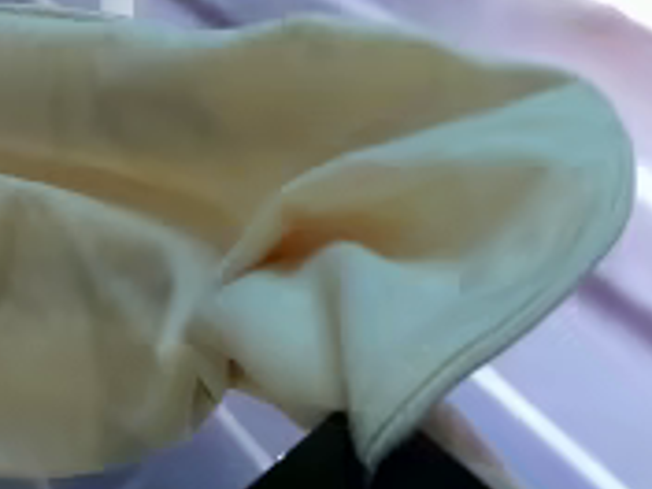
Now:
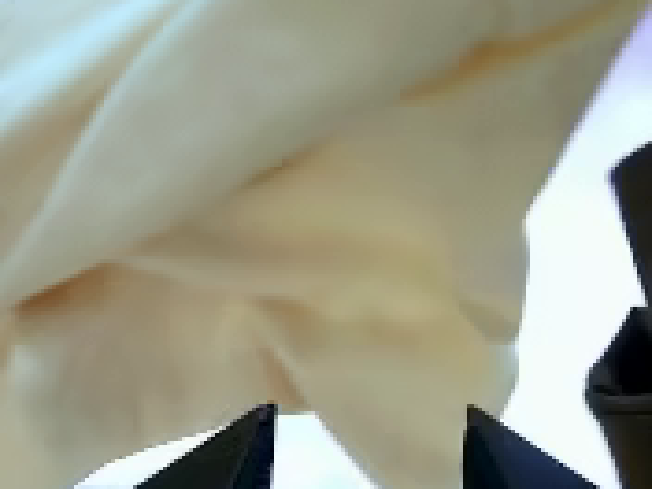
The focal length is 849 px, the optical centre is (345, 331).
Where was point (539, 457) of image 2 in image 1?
on the gripper
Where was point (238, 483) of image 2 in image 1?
on the gripper
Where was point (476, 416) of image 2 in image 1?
on the gripper
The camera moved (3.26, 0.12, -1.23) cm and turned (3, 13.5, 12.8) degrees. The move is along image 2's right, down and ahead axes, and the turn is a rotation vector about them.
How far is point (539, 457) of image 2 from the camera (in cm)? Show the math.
Match in image 1: it moves with the camera, so can't triangulate
Depth by eye ~ 13.9 cm
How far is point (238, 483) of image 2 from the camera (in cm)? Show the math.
Match in image 1: it moves with the camera, so can't triangulate
Depth by eye ~ 13.3 cm
